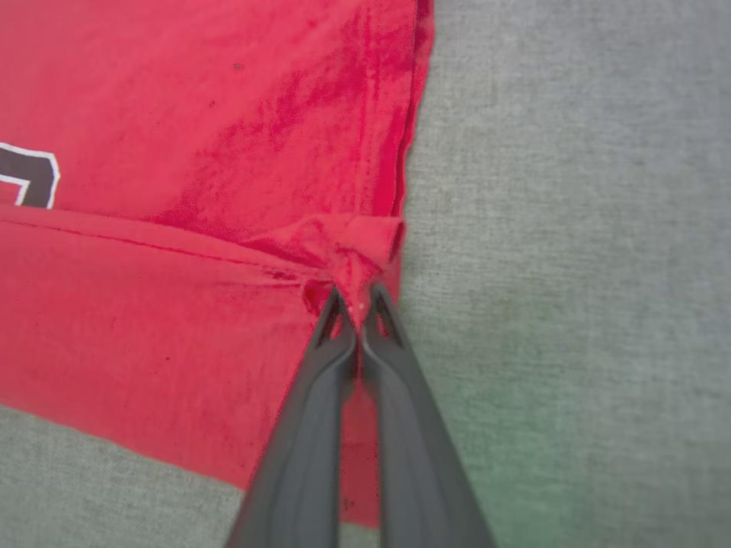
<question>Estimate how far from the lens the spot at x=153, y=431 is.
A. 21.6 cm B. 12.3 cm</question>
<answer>B</answer>
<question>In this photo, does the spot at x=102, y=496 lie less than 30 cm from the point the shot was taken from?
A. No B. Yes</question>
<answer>B</answer>
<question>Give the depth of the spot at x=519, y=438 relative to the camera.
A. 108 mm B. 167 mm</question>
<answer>A</answer>
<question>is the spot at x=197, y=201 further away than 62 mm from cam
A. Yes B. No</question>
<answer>A</answer>
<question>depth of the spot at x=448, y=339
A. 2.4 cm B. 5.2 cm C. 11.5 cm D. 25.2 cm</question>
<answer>C</answer>
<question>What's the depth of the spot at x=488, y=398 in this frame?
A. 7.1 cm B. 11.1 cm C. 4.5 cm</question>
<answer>B</answer>
